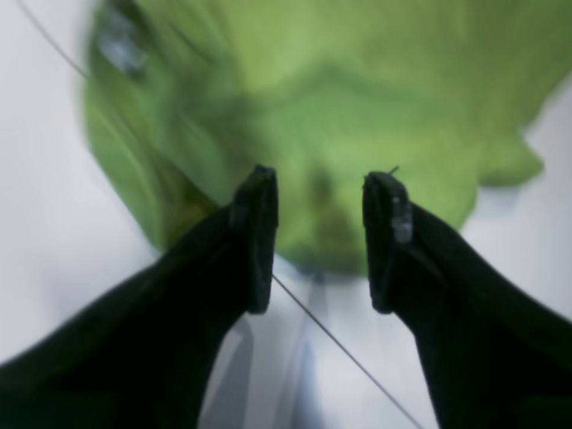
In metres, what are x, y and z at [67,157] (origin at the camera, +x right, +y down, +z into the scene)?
(-0.121, -0.032, 0.197)

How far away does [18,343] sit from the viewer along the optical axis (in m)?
0.181

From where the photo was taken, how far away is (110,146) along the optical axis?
0.163m

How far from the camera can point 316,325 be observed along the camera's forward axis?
0.630 feet

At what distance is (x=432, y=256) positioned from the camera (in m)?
0.070

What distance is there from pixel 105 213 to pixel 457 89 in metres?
0.240

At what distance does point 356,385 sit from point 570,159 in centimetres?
22.7

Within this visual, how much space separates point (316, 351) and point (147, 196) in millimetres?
125

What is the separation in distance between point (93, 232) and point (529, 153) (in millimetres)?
283

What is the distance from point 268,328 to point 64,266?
0.115 m

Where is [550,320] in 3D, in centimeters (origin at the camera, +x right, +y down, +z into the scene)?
(4.6, 1.8, 5.0)

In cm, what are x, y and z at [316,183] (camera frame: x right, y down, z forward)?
(1.8, -1.8, 18.9)

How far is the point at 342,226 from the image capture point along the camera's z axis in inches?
7.59

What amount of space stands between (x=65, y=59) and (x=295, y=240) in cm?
17.2

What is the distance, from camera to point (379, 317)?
19.5 cm

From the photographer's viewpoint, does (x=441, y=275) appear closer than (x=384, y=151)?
Yes

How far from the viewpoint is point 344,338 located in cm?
19.2

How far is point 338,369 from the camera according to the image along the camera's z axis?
0.190 m

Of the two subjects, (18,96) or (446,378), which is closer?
(446,378)

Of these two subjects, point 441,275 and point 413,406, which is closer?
point 441,275

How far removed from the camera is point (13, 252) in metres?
0.187
